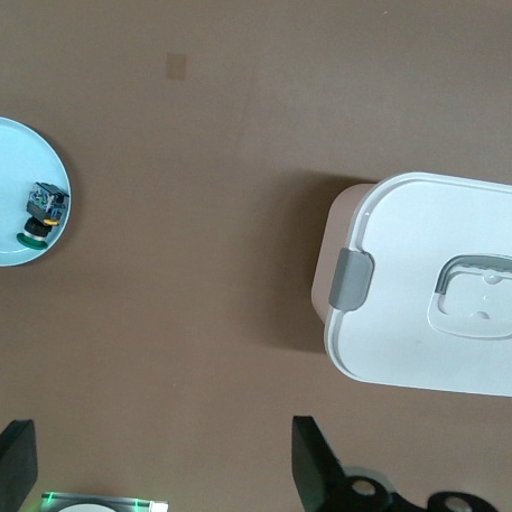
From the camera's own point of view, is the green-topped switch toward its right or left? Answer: left
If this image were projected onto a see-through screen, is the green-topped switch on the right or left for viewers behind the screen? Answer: right
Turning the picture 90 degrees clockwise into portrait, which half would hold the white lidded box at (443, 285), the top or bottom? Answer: bottom
